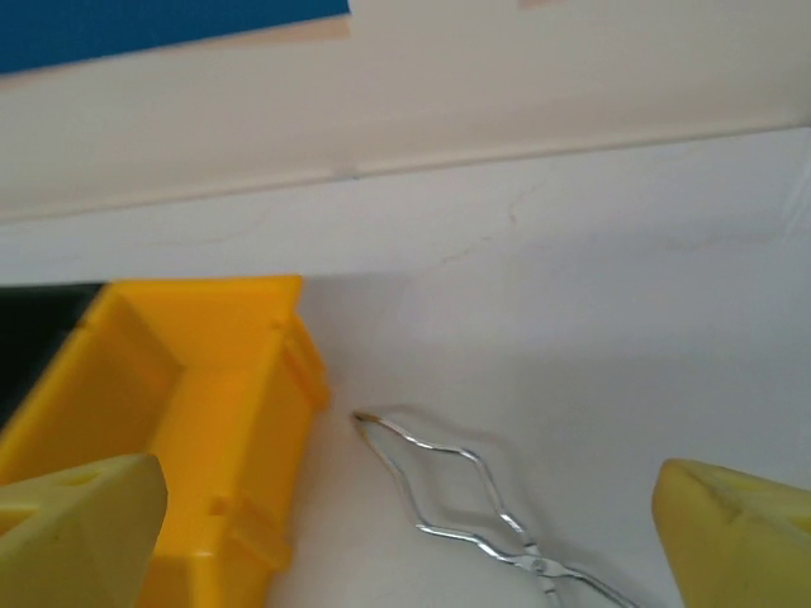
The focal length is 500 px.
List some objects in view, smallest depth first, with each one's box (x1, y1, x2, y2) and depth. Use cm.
metal crucible tongs: [352, 410, 641, 608]; 21.7 cm
yellow plastic bin: [0, 277, 328, 608]; 32.0 cm
black plastic bin: [0, 284, 103, 427]; 32.6 cm

